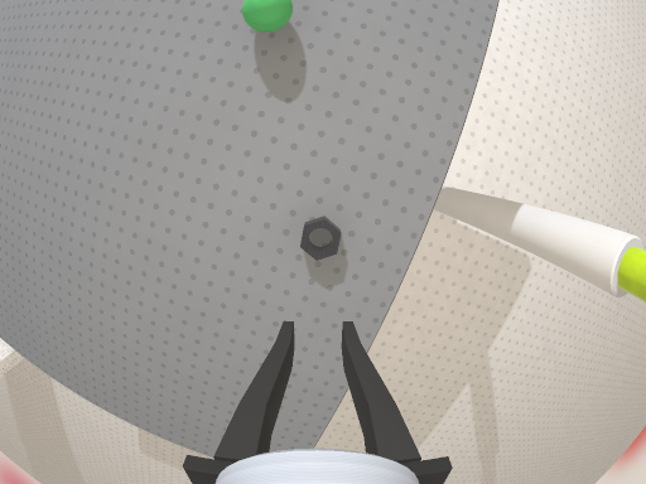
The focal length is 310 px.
Is it point <160, 202> or the ball at <266, 14> that's farther from the camera? Answer in a sentence.
Answer:
That's point <160, 202>.
I want to know how far the nut at <321, 250> is from the camera. (Unit: centimeters) Tell me briefly.
Answer:
Approximately 26.7 centimetres.
please estimate depth for point <517, 199>
(Unit: centimeters) Tell me briefly.
Answer:
104.2 centimetres.
From where the camera is, is point <165, 154> the more distant one compared to point <416, 432>? Return a boolean.
Answer:
false
Would you say point <382, 372> is behind point <625, 262>, depth-wise, from the camera's view? Return a boolean.
Answer:
true
Say the depth of point <215, 131>. (Unit: centimeters) Tell me briefly.
Answer:
25.1 centimetres, roughly.
Point <165, 154> and the nut at <321, 250>: distance (centimeters)? Tell me briefly.
Answer:
approx 17.1 centimetres
